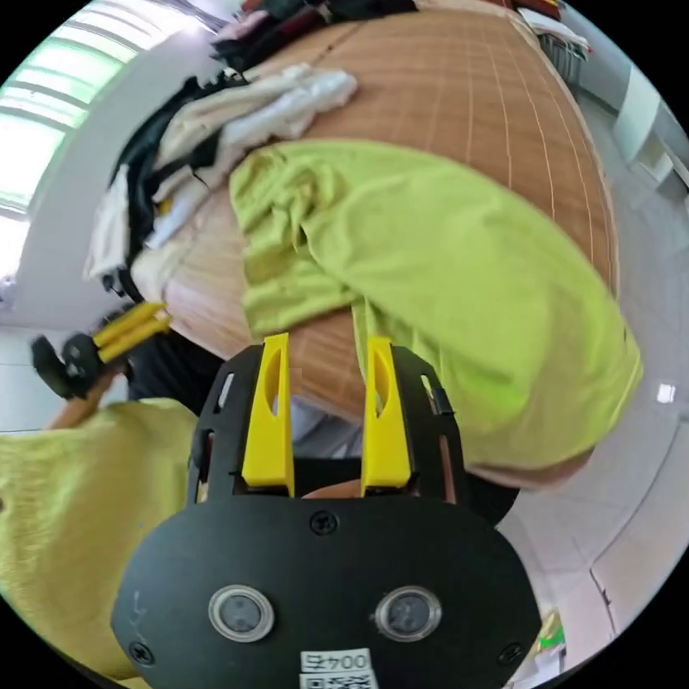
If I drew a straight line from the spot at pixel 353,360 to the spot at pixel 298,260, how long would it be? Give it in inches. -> 7.0 inches
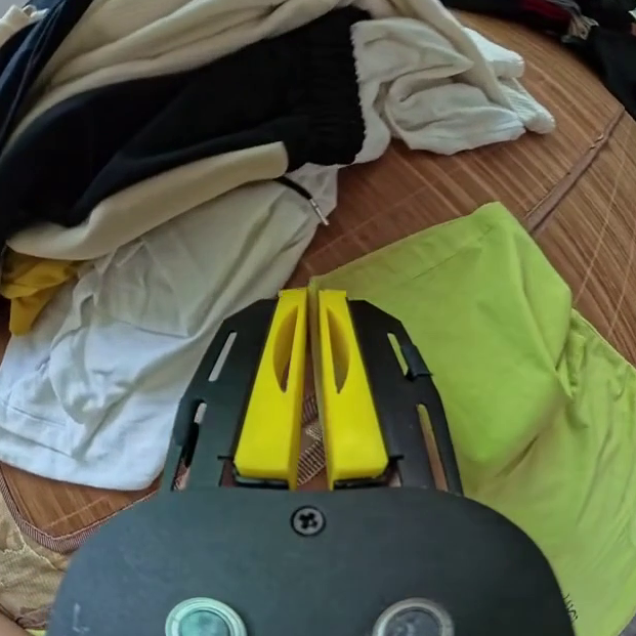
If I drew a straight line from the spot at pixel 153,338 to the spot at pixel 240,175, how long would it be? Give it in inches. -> 5.1 inches
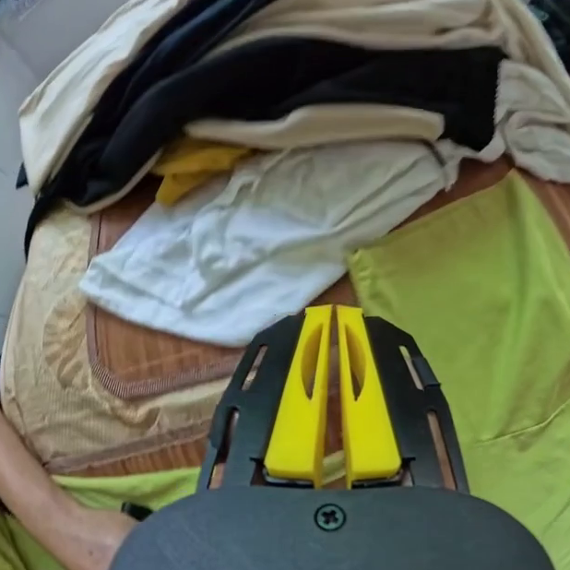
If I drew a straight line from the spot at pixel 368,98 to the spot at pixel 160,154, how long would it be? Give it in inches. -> 14.3 inches
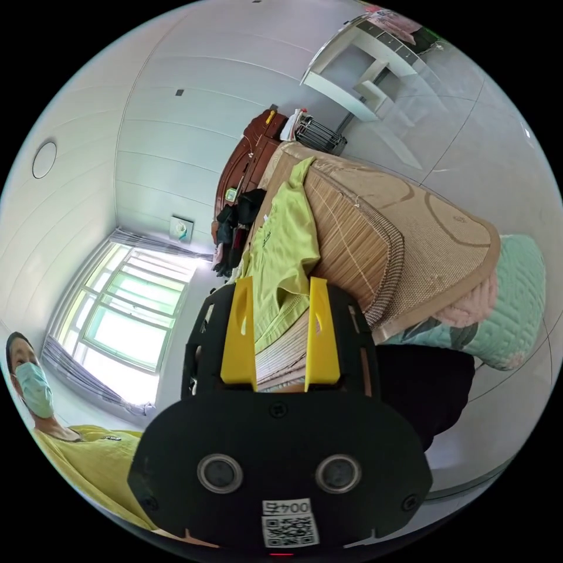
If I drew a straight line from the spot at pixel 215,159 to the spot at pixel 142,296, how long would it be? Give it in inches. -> 98.7 inches
